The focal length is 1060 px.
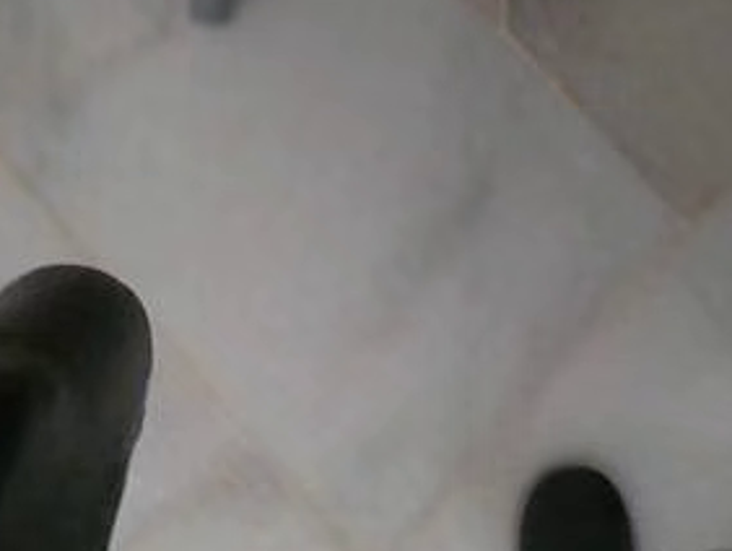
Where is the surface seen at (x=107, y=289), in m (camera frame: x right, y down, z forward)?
(-0.023, 0.001, 0.097)

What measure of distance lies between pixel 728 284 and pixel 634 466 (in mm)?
108

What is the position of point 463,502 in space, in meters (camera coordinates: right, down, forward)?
(0.052, 0.120, 0.550)

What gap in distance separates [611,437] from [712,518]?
6.6 cm

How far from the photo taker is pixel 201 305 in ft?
1.85

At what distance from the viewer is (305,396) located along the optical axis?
0.56 m

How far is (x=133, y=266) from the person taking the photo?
56.3 cm

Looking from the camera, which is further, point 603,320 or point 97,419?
point 603,320

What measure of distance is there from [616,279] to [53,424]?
50.1cm

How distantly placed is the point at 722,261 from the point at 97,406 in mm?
508

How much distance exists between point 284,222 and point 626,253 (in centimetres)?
18.3

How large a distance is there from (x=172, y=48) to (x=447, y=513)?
0.941ft

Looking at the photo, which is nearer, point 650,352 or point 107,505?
point 107,505

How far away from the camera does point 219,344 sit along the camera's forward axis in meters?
0.56

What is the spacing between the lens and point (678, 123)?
55.4cm

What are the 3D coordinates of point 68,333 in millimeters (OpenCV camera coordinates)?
(-24, 5, 85)

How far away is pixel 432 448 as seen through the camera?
55.4cm

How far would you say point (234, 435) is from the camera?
560 mm

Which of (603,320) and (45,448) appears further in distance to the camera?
(603,320)

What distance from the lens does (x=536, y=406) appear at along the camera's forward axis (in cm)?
55.2

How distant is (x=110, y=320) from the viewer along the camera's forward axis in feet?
0.30
